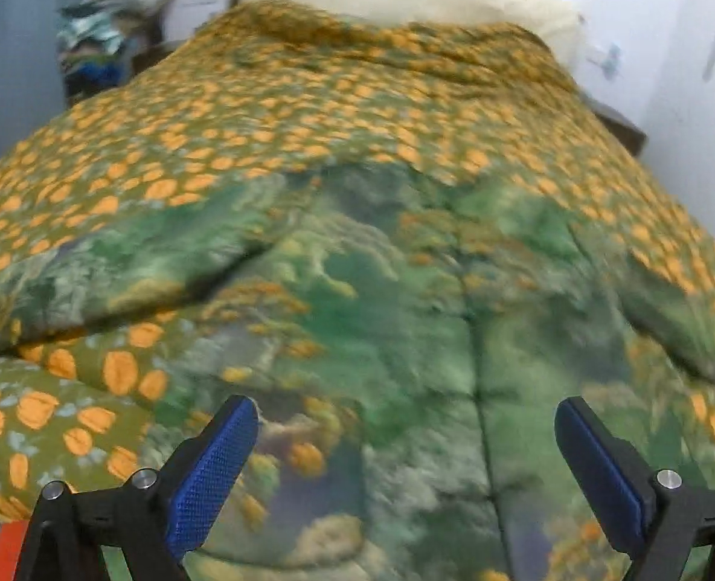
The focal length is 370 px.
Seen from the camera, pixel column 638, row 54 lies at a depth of 1228 mm.
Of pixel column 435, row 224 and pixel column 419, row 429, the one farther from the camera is pixel column 435, row 224.
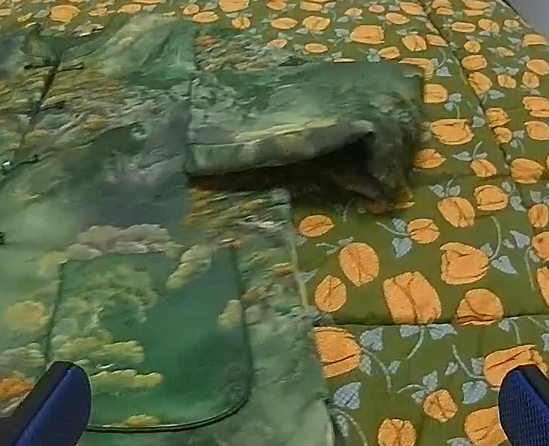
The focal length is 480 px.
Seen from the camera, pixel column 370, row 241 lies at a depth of 424 mm.
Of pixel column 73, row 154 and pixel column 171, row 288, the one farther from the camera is pixel column 73, row 154.
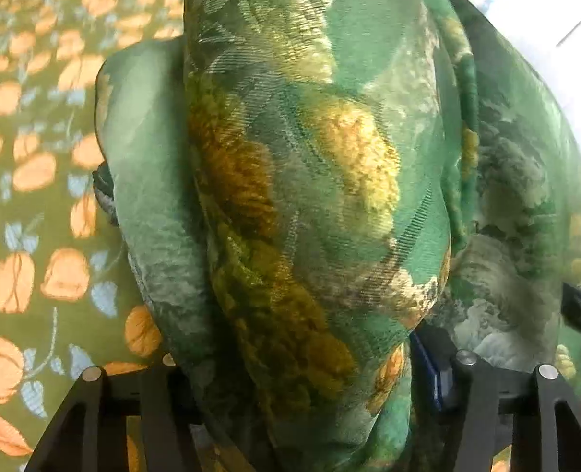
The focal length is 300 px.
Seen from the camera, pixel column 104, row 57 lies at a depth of 285 mm.
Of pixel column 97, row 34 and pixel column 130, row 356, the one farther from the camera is pixel column 97, row 34.
